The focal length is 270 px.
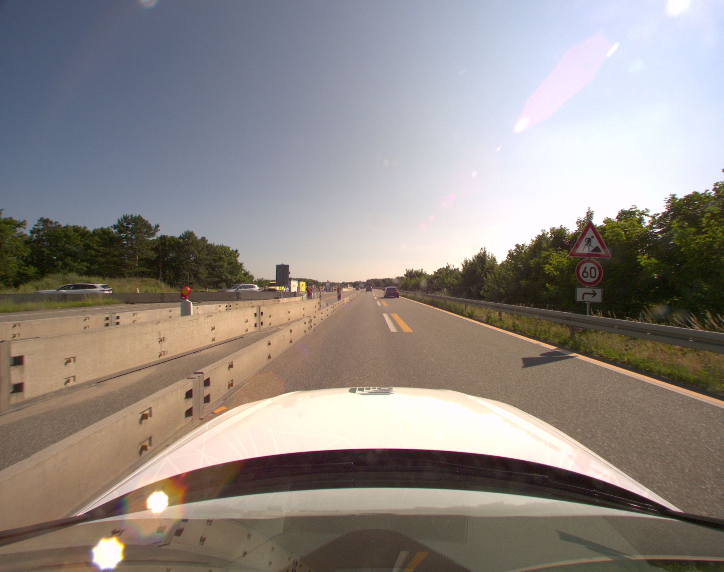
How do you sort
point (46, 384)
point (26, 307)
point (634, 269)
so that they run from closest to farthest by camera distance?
point (46, 384), point (634, 269), point (26, 307)

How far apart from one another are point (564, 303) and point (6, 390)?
1600cm

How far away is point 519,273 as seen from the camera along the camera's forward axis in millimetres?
19072

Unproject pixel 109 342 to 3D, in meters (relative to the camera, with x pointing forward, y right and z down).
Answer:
(4.57, -4.35, 0.96)

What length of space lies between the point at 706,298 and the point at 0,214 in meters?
63.5

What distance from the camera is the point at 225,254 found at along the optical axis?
54377 mm

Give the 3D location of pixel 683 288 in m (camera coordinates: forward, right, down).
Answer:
(8.27, 9.66, 0.12)

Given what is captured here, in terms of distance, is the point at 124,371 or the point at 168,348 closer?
the point at 124,371

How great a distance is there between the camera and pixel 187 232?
153 feet

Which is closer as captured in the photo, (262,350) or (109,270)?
(262,350)

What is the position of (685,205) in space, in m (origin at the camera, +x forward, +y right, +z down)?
(9.84, 11.58, -2.83)

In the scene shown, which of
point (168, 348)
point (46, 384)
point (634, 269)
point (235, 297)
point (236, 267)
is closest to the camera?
point (46, 384)

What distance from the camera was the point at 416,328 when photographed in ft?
32.2

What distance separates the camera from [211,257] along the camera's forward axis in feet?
159

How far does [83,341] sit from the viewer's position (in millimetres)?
4200

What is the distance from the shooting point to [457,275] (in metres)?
32.2

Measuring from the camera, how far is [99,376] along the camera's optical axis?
14.5 feet

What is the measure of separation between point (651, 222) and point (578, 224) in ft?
25.8

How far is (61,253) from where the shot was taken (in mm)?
41744

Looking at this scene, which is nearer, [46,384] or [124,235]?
[46,384]

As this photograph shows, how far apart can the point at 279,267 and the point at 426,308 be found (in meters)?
14.7

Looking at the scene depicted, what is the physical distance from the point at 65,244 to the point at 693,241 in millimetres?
66830

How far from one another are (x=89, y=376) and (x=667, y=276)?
14475 millimetres
